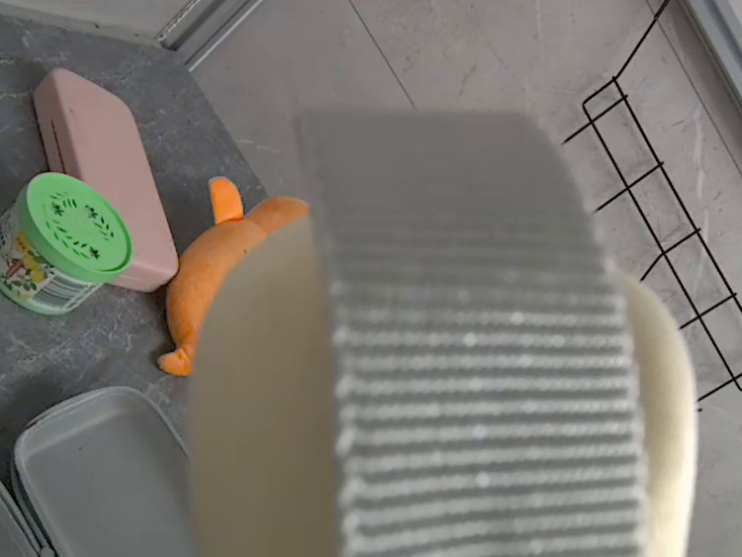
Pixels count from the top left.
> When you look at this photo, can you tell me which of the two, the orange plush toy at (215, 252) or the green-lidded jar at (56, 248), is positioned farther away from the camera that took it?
orange plush toy
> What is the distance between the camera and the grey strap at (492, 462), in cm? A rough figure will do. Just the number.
5
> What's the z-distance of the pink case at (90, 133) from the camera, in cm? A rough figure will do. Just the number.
49
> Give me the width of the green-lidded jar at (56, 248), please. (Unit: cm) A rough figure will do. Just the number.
8
